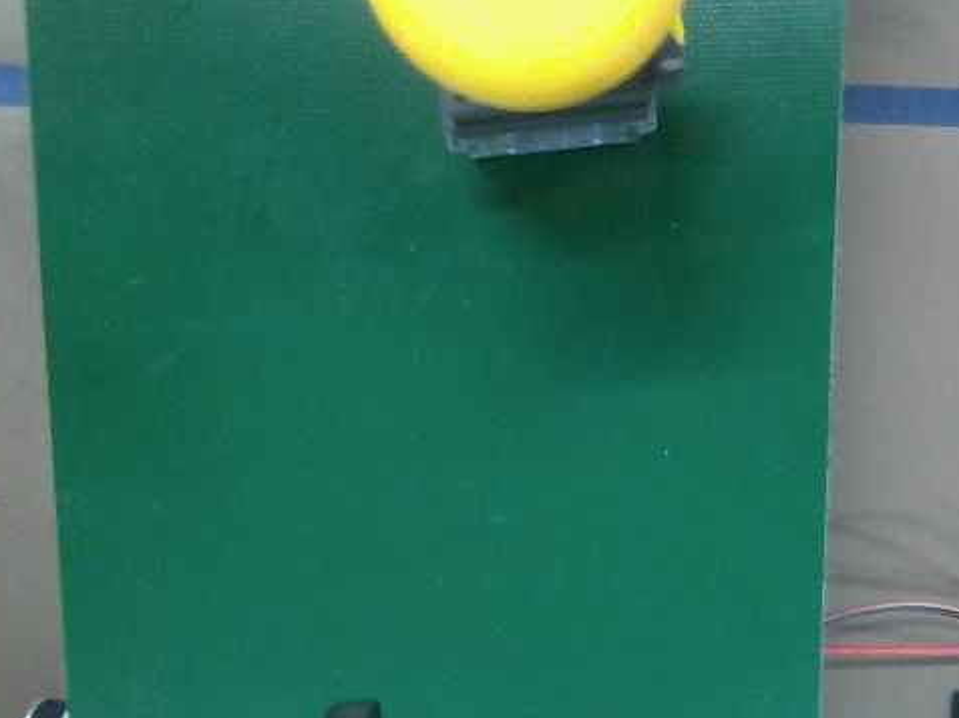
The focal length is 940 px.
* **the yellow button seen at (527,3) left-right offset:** left: 2 centimeters
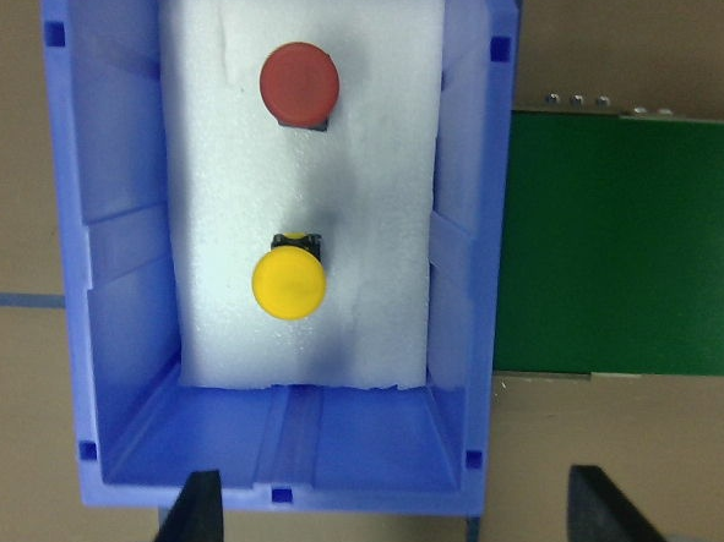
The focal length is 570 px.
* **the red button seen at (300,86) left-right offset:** left: 4 centimeters
